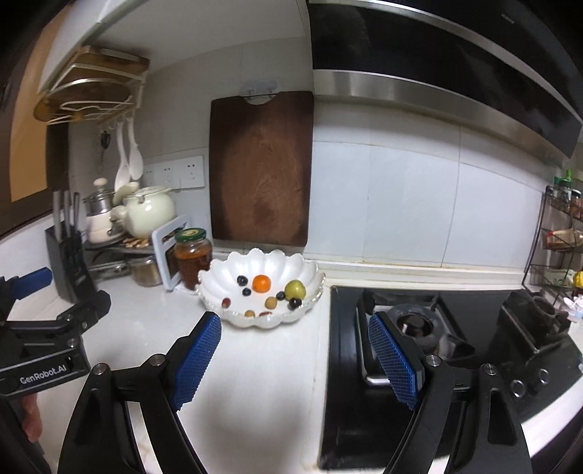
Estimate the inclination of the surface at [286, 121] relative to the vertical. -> 1 degree
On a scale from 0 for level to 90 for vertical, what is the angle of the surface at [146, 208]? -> 78 degrees
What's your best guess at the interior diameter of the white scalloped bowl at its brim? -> 0.27 m
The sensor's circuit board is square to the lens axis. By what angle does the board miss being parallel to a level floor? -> 70 degrees
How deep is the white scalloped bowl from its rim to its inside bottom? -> 0.06 m
